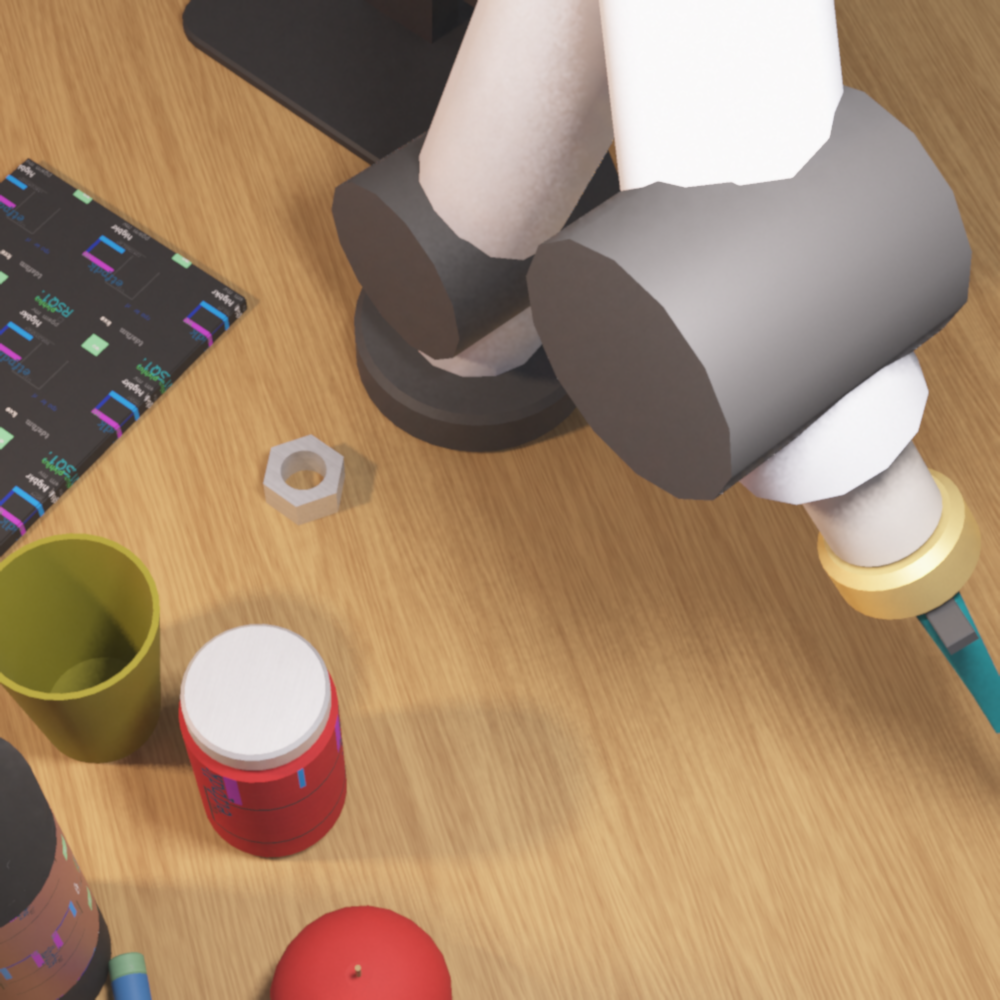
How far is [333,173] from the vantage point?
3.724 feet

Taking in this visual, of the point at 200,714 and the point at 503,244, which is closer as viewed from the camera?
the point at 200,714

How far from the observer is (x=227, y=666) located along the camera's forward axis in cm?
84.2

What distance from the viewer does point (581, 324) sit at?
2.103ft

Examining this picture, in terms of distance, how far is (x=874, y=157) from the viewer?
0.619 metres

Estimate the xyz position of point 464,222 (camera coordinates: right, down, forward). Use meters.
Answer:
(-0.016, -0.129, 0.896)

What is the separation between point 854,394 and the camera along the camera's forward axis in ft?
2.119

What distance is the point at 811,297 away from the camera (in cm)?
60.5

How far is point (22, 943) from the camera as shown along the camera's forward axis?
0.778 metres

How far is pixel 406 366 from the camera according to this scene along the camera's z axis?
3.370 ft

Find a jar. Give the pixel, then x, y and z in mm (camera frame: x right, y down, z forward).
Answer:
(264, 739), at (-101, 102, 825)

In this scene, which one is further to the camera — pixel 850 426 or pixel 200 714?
pixel 200 714

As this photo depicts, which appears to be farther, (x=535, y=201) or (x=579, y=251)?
(x=535, y=201)

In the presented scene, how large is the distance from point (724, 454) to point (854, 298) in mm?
65

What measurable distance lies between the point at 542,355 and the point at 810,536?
172mm

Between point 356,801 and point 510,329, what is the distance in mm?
252

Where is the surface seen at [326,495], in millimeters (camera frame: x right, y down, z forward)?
(-90, -2, 1003)

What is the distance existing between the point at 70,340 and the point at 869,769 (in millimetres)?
484
